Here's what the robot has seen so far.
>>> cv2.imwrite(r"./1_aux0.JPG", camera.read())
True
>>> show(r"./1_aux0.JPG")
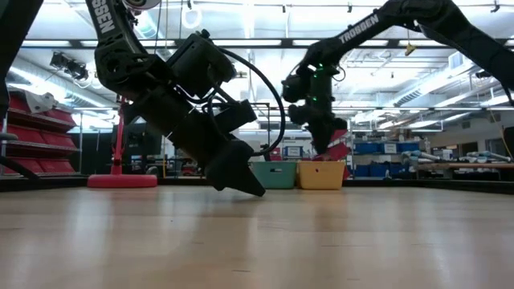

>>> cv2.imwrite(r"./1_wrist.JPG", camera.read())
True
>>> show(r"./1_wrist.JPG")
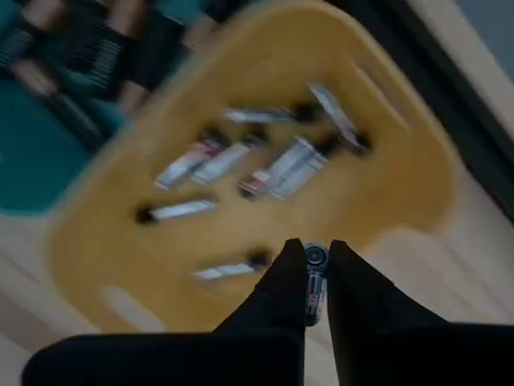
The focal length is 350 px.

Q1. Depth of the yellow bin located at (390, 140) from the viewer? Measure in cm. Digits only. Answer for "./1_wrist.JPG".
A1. 17.1

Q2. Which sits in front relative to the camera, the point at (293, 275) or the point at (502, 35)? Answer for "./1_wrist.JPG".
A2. point at (293, 275)

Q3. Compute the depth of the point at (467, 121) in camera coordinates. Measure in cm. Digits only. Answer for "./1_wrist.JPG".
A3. 16.4

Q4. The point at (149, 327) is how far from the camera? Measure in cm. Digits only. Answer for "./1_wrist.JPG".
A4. 22.2

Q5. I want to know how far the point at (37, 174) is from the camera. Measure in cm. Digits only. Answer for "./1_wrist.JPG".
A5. 19.5

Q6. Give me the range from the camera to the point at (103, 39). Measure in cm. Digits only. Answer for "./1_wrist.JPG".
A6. 17.0

